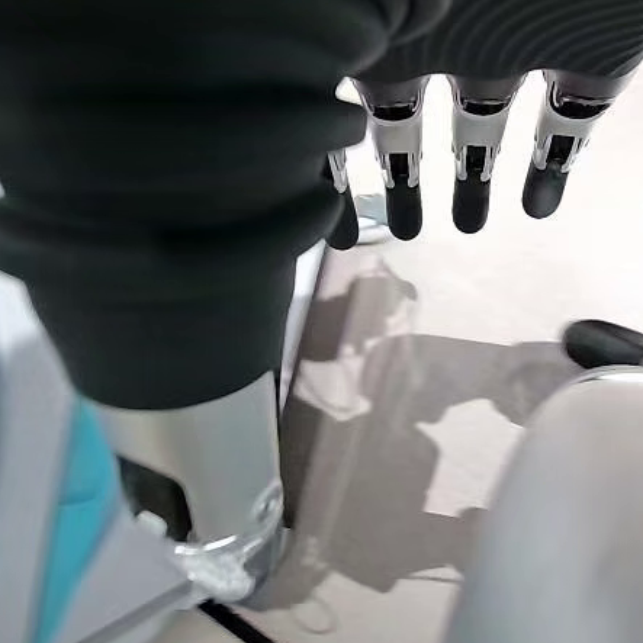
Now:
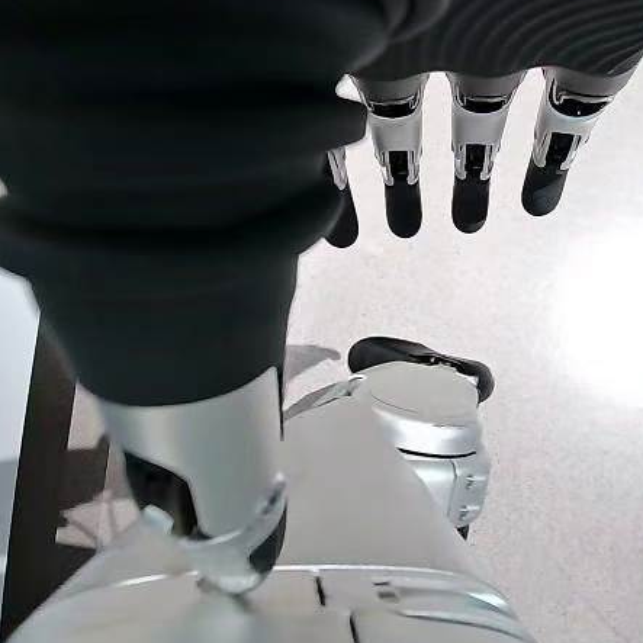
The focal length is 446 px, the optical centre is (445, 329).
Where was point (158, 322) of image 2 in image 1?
on the gripper
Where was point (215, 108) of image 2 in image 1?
on the gripper
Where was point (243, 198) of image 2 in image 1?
on the gripper
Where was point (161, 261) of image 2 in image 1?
on the gripper
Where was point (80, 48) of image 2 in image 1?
on the gripper
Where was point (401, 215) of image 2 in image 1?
on the gripper
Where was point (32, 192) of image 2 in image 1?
on the gripper
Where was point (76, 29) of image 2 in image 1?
on the gripper
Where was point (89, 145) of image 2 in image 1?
on the gripper
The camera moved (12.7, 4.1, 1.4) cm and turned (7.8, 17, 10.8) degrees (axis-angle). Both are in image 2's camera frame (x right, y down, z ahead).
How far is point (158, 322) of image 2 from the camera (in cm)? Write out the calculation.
Same point in image 1: it moves with the camera, so can't triangulate
Depth ≈ 5.5 cm
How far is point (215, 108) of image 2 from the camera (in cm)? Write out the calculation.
Same point in image 1: it moves with the camera, so can't triangulate
Depth ≈ 4.5 cm
